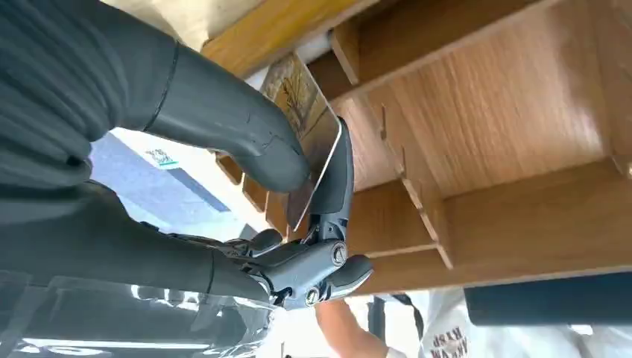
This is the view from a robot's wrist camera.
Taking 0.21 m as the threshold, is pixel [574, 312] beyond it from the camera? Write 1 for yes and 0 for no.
1
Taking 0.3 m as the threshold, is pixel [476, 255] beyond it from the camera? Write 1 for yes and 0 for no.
0
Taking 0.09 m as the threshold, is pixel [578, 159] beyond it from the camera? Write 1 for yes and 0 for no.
1
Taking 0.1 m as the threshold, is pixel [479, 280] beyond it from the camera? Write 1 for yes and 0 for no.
1
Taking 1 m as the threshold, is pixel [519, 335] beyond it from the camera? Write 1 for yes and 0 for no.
0
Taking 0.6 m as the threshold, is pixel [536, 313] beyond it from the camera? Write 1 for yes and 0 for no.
0
